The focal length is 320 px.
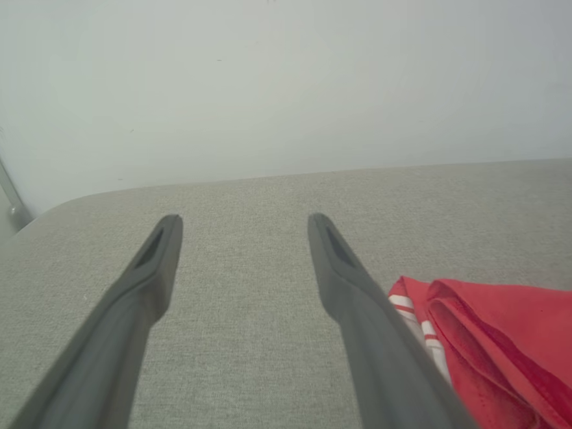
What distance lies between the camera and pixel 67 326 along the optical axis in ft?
0.83

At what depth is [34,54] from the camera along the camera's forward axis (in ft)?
1.85

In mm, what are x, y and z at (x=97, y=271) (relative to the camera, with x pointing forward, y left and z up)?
(313, 195, -60)

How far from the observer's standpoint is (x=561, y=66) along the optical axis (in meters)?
0.61

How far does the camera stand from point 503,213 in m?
0.35

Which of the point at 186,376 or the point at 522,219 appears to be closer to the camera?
the point at 186,376

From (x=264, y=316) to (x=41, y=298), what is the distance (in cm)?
22.3

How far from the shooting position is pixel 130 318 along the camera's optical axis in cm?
6.9

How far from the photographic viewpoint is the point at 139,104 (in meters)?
0.62

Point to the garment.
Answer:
(557,348)

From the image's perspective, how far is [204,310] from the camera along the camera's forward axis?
26.2 cm

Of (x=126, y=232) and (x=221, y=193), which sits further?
(x=221, y=193)

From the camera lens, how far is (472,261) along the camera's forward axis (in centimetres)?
29.4

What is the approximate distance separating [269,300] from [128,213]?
0.26m

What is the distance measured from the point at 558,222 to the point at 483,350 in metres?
0.23

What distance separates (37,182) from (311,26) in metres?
0.73

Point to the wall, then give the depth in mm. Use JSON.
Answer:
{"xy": [258, 76], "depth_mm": 603}

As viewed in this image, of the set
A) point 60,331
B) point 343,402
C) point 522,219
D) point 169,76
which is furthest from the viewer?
point 169,76

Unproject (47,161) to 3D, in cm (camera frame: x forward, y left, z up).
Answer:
(69.3, 56.7, 12.6)
